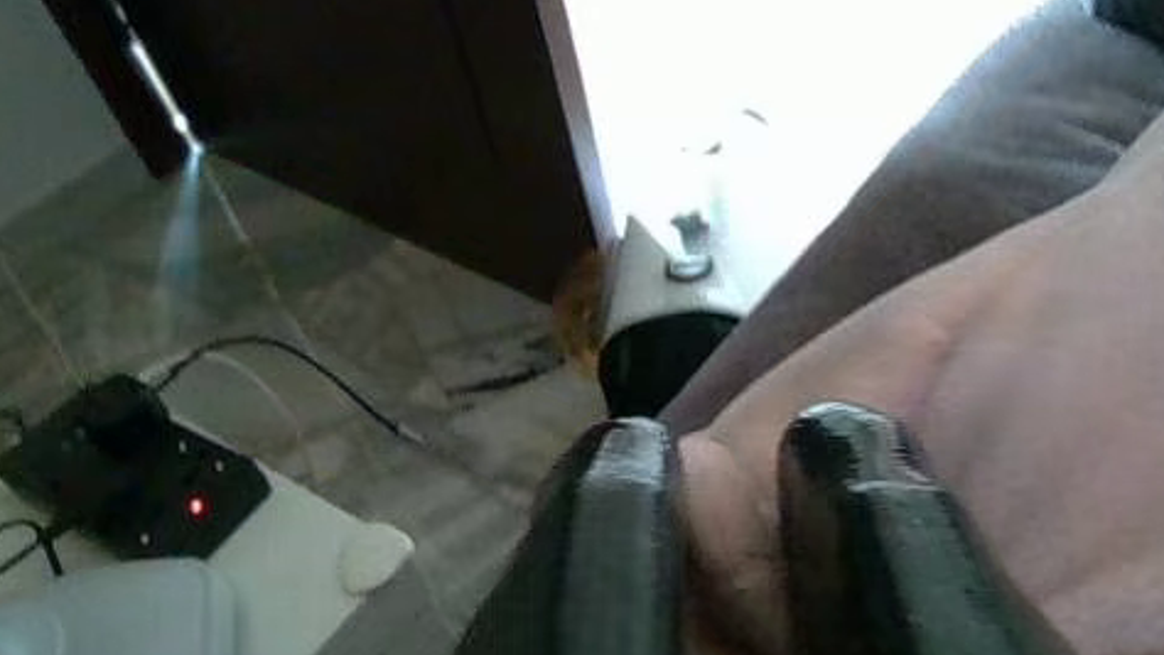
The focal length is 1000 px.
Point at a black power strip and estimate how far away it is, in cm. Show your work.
Location: (74, 455)
Endpoints: (92, 535), (173, 421)
Size in the image = sqrt((173 - 92)**2 + (535 - 421)**2) = 140 px
Physical size ~ 9.4 cm
Distance from the camera = focal length * physical size / size in the image = 1000 * 9.4 / 140 = 67.1 cm
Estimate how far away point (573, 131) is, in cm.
102.0
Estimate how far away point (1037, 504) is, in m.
0.09
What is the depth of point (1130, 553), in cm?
8.6
